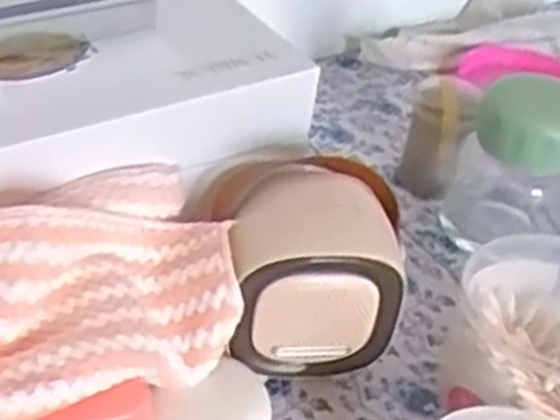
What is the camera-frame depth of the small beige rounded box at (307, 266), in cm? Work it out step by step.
Edge pixels: (293, 158), (293, 377)
True span parallel to the image plane ≈ 12.0 cm
Apparent span = 377 - 158 = 219 px
Focal length ≈ 930 px
Distance = focal length × true span / apparent span = 930 × 12.0 / 219 = 51.0 cm
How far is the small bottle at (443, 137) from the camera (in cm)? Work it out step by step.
Edge pixels: (452, 76), (422, 199)
True span parallel to the image plane ≈ 8.9 cm
Apparent span = √((452 - 422)² + (199 - 76)²) = 127 px
Distance = focal length × true span / apparent span = 930 × 8.9 / 127 = 65.2 cm
